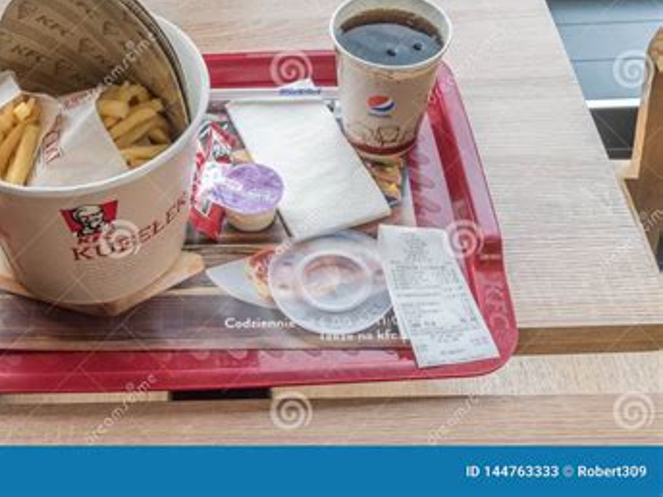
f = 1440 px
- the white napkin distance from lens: 110.9 centimeters
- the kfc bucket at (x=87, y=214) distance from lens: 93.2 centimeters
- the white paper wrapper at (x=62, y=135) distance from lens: 97.7 centimeters
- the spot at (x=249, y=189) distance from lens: 108.0 centimeters
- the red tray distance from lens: 99.2 centimeters
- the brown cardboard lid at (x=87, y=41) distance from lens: 102.5 centimeters
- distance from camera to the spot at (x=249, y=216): 106.1 centimeters
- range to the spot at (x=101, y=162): 95.6 centimeters
